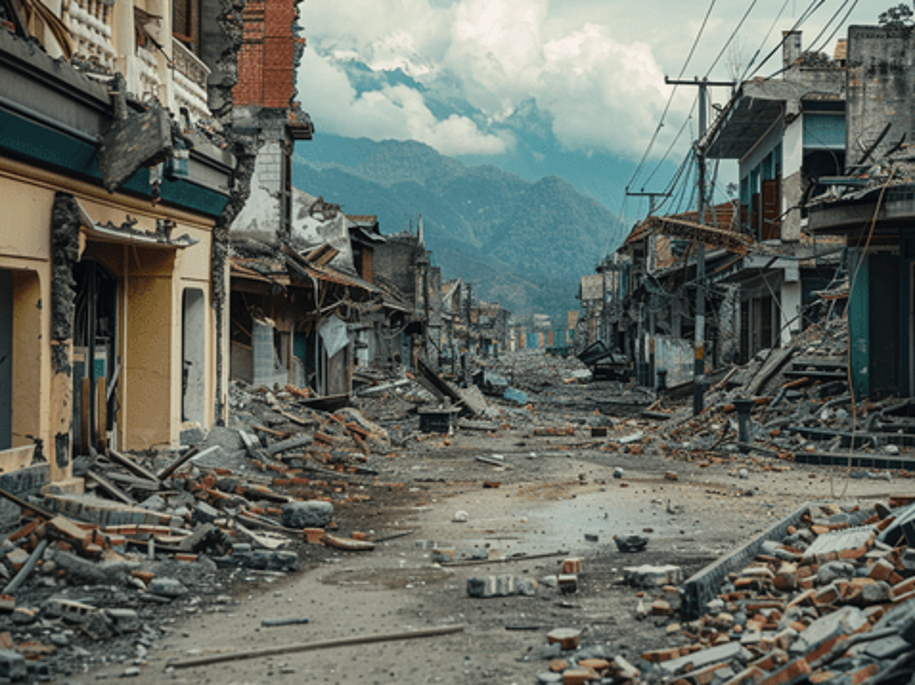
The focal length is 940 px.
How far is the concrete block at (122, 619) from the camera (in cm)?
641.4
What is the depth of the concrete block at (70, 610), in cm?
641.0
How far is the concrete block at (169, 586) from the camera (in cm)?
714.5
